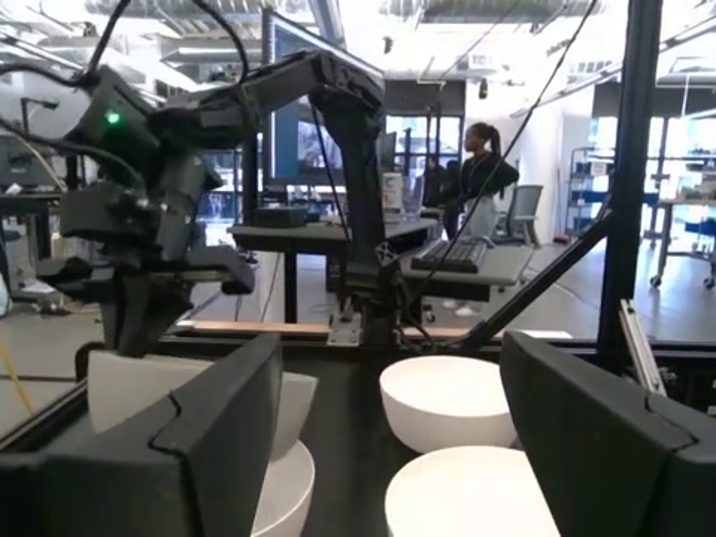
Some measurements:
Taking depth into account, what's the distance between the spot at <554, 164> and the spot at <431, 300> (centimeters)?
roughly 461.8 centimeters
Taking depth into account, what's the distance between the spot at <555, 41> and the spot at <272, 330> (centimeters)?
roughly 526.0 centimeters
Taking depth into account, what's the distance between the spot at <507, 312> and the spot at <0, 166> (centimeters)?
roughly 464.2 centimeters
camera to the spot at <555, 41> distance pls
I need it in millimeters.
roughly 4976 millimeters
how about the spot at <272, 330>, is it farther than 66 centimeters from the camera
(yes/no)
yes
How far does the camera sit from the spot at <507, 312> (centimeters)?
roughly 76.5 centimeters
